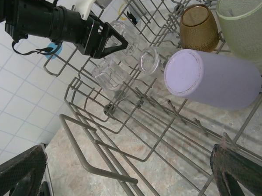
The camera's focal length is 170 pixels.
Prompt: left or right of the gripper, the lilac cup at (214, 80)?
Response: Right.

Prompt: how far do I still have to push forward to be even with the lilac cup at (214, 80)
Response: 0.118 m.

